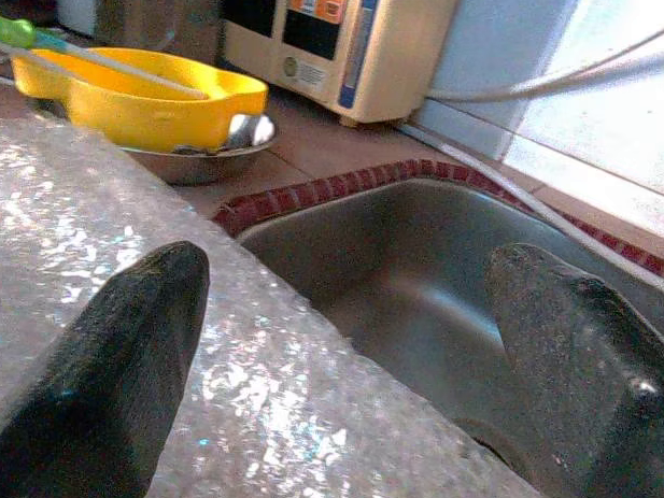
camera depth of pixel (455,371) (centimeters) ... 42
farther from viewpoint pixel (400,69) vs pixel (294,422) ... pixel (400,69)
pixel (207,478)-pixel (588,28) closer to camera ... pixel (207,478)
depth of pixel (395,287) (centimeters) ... 47
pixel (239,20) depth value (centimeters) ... 48
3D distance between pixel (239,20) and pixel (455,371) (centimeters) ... 45
